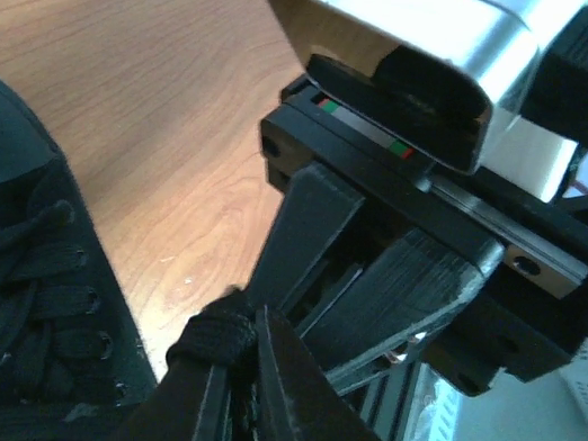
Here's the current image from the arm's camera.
In order to align with the shoe, should the arm translate left or right?
A) right
B) left
Answer:
B) left
If the hand keeps moving straight where it points, how far until the fingertips are level with the shoe?
A) 0.05 metres
B) 0.03 metres
C) 0.07 metres
Answer:
B) 0.03 metres
In the camera on the hand, the shoe is how much up or down from the gripper center line?
A) up: 0.04 metres
B) down: 0.04 metres
Answer:
B) down: 0.04 metres
What's the depth to the knot?
A) 0.13 metres
B) 0.08 metres
C) 0.05 metres
D) 0.03 metres
Answer:
B) 0.08 metres
